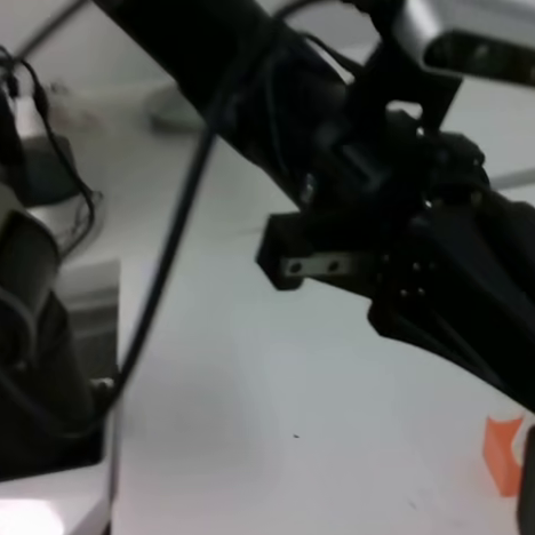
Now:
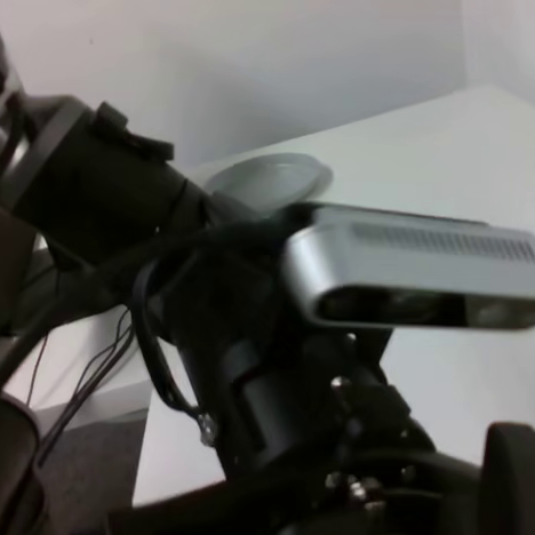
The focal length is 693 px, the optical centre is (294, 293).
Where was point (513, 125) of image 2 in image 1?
hidden
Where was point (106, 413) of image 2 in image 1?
[66, 290]
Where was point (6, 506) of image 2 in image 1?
[41, 309]
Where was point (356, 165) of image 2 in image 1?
hidden
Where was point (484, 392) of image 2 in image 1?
hidden
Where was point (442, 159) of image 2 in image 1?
hidden
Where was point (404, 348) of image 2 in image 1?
hidden
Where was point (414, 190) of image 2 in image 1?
hidden
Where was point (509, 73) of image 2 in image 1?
hidden
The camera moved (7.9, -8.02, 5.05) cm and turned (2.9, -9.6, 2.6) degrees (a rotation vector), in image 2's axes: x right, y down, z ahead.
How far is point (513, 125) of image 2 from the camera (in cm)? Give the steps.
Match in image 1: hidden, so can't triangulate
Depth ≈ 105.5 cm
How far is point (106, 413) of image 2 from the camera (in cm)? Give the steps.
Match in image 1: (66, 290)
Lens distortion: small
Corrected for the turn = (66, 290) rotated by (-2.9, 9.6, -2.6) degrees = (190, 332)
Disparity in x = 190 - 106 = 84 px
Pixels from centre = 190 - 294 = -104 px
Depth = (focal length · move right - pixels from centre · move ahead) / disparity = (693 · 7.9 - (-104) · 5.05) / 84 = (5474.7 - (-525.2)) / 84 = 5999.9 / 84 = 71.4 cm
